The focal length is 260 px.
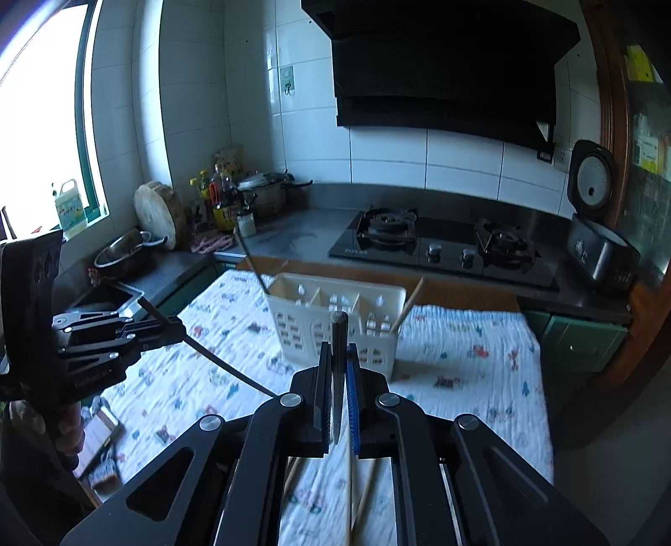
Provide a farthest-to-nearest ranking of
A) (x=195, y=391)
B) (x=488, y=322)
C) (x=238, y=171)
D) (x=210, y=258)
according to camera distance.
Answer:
(x=238, y=171), (x=210, y=258), (x=488, y=322), (x=195, y=391)

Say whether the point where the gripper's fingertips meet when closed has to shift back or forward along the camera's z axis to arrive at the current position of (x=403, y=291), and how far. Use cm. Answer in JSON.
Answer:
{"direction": "forward", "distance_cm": 21.2}

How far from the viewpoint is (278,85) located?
918 mm

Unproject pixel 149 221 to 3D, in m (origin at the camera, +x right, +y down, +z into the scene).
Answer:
(-0.777, -0.271, 0.861)

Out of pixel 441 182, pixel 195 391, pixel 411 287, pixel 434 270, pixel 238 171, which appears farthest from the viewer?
pixel 238 171

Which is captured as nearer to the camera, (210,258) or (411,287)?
(411,287)

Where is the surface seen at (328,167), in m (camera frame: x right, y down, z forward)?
(-0.027, -0.539, 1.095)

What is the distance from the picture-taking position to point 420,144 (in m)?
0.902

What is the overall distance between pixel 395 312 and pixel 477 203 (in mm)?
847

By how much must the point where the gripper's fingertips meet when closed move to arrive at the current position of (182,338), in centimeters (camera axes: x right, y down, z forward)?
(-12.7, 0.7, 5.4)

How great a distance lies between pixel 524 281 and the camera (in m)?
0.617

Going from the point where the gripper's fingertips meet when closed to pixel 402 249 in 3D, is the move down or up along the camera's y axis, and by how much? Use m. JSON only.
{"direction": "up", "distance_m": 0.151}

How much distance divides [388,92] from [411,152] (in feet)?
0.908

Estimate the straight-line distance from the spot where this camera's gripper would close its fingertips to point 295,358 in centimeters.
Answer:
30.6

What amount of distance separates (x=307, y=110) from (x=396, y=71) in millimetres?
446

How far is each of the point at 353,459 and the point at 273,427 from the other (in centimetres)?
28.7

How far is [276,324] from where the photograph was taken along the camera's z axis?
15.15 inches

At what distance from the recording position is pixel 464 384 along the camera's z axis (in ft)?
1.183

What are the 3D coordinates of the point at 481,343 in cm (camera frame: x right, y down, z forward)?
(28.2, 11.0, 43.0)

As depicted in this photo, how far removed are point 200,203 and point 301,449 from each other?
1.108m

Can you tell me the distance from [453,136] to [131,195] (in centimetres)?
145.8

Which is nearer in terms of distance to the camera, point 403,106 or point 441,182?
point 403,106

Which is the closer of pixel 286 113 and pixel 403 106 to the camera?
pixel 403 106

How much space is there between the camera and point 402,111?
2.642 feet

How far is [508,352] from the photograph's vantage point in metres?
0.400

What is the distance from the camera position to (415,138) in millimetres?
896

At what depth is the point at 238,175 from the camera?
1.181 metres
